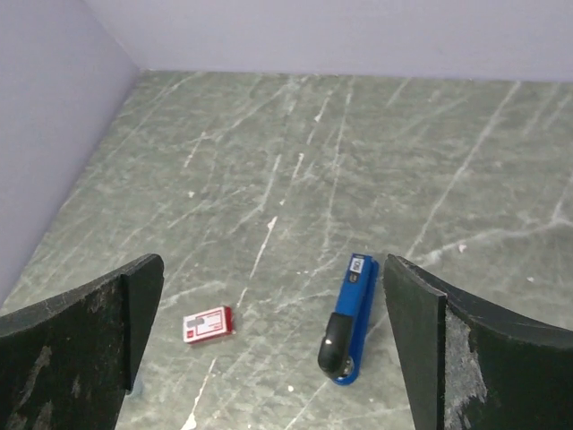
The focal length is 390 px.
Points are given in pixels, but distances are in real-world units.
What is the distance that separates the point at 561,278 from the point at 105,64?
3.042ft

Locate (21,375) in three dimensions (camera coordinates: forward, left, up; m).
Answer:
(0.072, 0.050, -0.030)

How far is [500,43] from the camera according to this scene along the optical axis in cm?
49.1

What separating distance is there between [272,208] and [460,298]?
0.507 metres

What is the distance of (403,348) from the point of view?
124 millimetres

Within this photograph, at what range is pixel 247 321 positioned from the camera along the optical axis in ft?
1.753

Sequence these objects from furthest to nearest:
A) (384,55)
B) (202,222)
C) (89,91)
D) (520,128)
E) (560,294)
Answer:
(89,91), (202,222), (384,55), (520,128), (560,294)

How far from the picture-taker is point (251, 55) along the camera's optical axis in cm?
71.7

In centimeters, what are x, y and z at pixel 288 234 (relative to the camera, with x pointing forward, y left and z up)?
(56.6, -0.3, -2.8)

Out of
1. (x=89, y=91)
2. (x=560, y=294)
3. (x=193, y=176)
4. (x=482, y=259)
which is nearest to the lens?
(x=560, y=294)

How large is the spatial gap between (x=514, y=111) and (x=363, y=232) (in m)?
0.256

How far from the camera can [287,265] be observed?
1.791 ft

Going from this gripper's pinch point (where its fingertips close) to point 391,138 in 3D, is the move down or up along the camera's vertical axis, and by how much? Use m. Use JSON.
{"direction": "up", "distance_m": 0.130}

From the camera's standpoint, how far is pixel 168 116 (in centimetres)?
79.9

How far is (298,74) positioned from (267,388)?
0.517 meters

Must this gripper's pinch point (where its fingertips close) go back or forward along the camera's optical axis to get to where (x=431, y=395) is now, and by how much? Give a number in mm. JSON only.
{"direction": "back", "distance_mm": 48}

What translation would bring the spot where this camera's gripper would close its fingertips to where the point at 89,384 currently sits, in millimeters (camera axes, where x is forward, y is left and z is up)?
(-53, 44, -25)

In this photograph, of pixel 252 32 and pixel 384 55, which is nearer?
pixel 384 55

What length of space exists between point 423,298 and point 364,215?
433 millimetres

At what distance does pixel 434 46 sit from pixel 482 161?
0.176 metres

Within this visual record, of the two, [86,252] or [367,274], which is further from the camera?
[86,252]

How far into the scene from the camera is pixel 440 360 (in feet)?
0.311

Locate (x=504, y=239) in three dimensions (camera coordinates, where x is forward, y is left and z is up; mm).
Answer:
(449, -253, -29)

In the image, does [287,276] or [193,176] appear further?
[193,176]

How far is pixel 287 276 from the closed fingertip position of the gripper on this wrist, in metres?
0.395

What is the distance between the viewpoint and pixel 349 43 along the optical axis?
59.3cm

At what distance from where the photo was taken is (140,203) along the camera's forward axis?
0.720 metres
